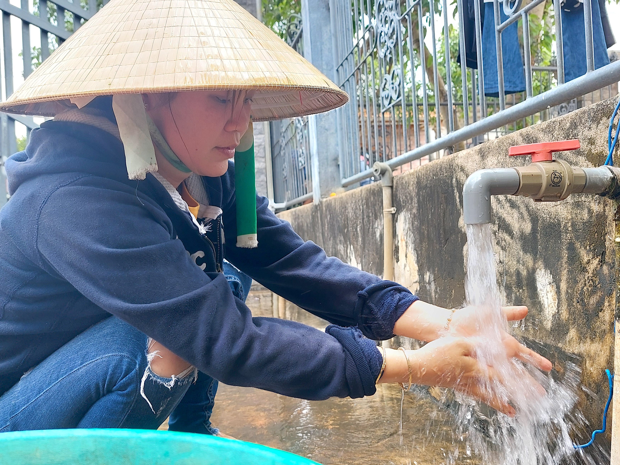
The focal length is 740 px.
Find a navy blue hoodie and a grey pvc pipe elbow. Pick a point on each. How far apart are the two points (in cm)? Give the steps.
Navy blue hoodie: pixel (147, 287), depth: about 92.4 cm
Grey pvc pipe elbow: pixel (485, 192), depth: about 91.9 cm
Difference in the image plane: about 43.6 cm
Depth difference = 92.4 - 91.9 = 0.5 cm
Straight-line distance = sqrt(difference in the image plane^2 + depth difference^2) = sqrt(43.6^2 + 0.5^2) = 43.6 cm
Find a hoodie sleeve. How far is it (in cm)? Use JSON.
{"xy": [189, 298], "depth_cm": 91.6}
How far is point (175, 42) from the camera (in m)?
0.94
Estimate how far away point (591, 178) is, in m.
0.91
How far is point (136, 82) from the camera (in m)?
0.89
